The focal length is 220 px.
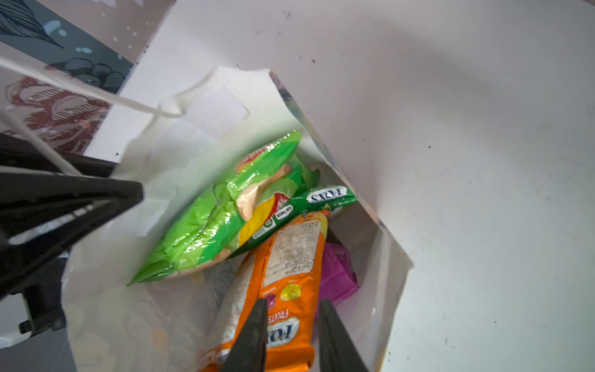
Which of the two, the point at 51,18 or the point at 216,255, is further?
the point at 51,18

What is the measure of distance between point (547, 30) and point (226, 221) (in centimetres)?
50.2

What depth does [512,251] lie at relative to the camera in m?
0.312

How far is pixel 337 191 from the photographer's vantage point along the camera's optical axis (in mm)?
220

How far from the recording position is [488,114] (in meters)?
0.329

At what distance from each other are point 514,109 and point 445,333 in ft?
1.043

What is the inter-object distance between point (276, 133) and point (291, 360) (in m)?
0.139

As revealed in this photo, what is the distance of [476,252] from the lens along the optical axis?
0.320m

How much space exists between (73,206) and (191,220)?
2.95 inches

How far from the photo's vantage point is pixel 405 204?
1.118 feet

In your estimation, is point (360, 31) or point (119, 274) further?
point (360, 31)

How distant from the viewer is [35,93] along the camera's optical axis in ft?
1.320

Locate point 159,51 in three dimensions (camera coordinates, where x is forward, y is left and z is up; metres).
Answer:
(0.444, 0.288, 0.260)

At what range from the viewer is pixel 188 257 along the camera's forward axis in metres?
0.177

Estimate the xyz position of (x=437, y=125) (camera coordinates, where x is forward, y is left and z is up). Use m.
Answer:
(0.340, -0.215, 0.087)

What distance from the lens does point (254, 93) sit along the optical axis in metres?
0.137

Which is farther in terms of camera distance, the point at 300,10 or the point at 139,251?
the point at 300,10
